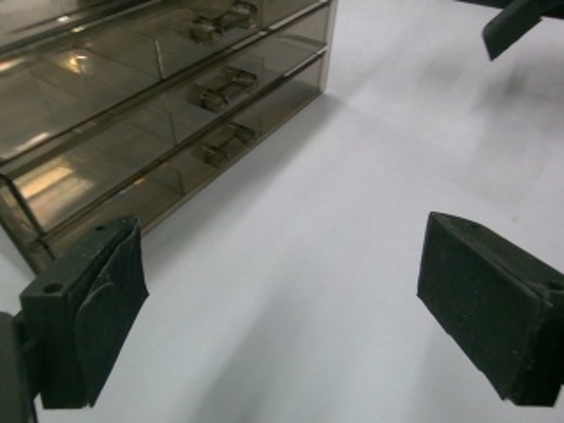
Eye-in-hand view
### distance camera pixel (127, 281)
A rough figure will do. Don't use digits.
three inches

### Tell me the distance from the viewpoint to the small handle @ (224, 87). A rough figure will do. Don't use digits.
eight inches

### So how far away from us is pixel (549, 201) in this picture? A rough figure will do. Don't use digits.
nine inches

